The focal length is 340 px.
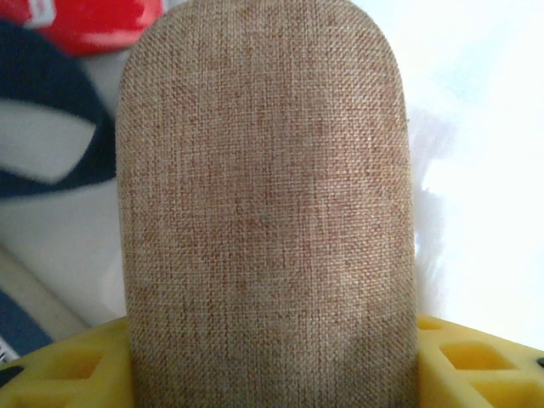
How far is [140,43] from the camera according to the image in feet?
0.209

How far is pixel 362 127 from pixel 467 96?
0.050 m

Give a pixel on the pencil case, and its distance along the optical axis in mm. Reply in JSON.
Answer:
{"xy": [268, 212], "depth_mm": 60}

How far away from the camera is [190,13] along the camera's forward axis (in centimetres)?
6.3

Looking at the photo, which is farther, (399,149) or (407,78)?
(407,78)

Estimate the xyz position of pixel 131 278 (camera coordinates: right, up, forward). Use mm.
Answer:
(-27, -14, 63)

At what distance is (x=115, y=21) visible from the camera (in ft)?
0.300

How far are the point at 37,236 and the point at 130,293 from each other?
55 millimetres

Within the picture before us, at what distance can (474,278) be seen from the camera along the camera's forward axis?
9.6 cm

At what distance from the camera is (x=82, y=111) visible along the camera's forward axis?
9.2cm

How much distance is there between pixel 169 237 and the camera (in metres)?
0.060

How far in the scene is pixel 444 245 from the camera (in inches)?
3.75

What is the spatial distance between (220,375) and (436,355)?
0.042 m

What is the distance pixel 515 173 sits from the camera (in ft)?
0.305

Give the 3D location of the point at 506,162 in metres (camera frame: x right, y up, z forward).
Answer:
(0.066, 0.011, 0.093)

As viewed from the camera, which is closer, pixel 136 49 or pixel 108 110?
pixel 136 49

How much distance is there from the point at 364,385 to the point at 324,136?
4.6cm
